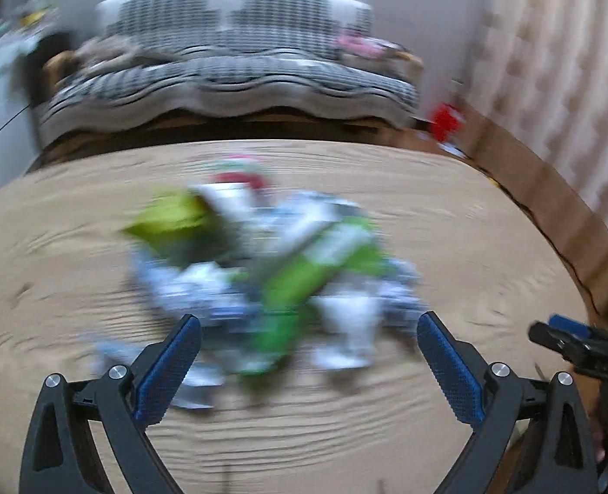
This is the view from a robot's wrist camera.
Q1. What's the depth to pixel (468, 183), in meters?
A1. 0.473 m

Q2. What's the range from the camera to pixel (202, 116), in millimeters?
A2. 806 mm

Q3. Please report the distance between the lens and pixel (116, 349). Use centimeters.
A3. 14.4 cm

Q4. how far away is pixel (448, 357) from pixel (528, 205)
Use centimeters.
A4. 211.7 cm

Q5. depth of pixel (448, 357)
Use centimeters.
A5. 7.7 cm

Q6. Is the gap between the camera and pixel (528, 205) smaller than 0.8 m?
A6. no

